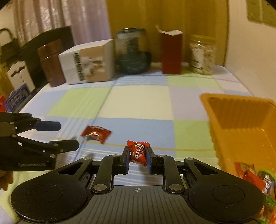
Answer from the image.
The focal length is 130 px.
Estimate the distance between the camera and the checked tablecloth at column 138, row 103. Use millimetres.
Roughly 307 mm from the viewpoint.

How far away does the orange plastic tray at column 224, row 112 sit from the point where this was shot, in millimetres?
195 mm, roughly.

What's nearer the camera in this picture, the spot at pixel column 192, row 56 or the bright red wrapped candy at column 138, row 152?
Closer: the bright red wrapped candy at column 138, row 152

